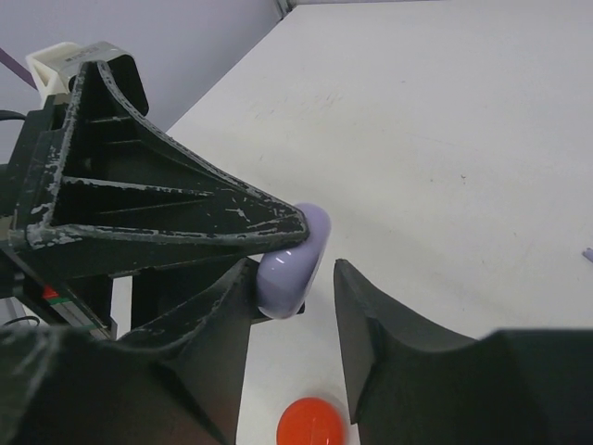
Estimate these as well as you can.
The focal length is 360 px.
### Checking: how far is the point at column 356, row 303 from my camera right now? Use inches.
3.8in.

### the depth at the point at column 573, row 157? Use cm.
Close to 30.4cm.

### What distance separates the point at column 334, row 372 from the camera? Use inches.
Maybe 11.0in.

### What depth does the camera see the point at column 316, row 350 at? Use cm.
Around 29.6cm.

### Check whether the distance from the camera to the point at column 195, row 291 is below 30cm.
Yes

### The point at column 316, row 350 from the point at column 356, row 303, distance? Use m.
My estimate is 0.216m.

